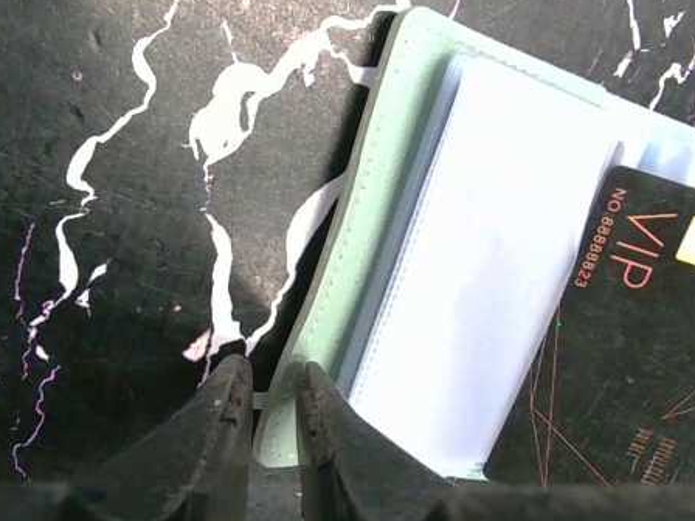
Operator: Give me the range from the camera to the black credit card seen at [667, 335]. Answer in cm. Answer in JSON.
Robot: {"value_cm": 16.5}
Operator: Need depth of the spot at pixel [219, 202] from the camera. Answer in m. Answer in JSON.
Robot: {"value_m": 0.134}
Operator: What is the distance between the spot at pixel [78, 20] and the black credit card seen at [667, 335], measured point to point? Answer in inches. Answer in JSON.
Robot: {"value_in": 5.7}
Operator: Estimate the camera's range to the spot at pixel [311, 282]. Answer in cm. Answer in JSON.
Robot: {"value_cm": 14.8}
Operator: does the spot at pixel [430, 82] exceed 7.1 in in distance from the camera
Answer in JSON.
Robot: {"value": false}
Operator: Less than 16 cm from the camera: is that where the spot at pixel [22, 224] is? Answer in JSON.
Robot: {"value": true}
